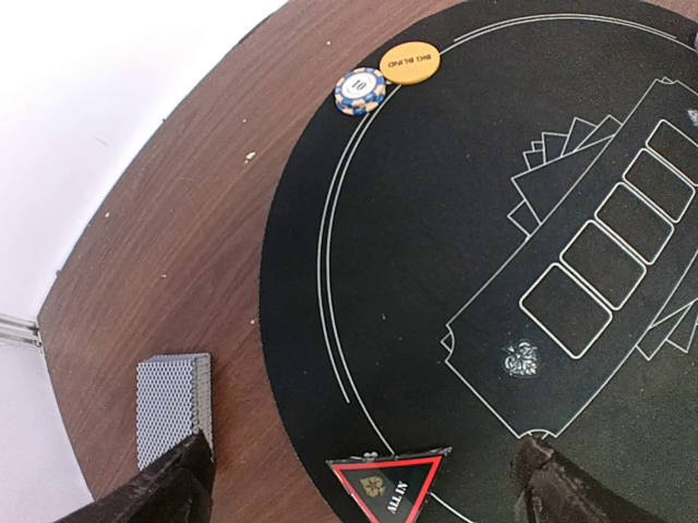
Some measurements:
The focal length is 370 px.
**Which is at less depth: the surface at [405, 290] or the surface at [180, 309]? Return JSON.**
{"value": "surface at [405, 290]"}

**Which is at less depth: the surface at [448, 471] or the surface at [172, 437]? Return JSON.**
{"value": "surface at [448, 471]"}

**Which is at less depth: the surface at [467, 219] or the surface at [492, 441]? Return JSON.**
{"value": "surface at [492, 441]"}

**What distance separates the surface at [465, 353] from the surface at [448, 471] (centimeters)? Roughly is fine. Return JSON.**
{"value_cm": 6}

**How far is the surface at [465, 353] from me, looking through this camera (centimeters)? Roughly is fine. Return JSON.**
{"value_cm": 19}

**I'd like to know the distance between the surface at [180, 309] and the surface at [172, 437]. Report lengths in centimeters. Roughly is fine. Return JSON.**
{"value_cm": 10}

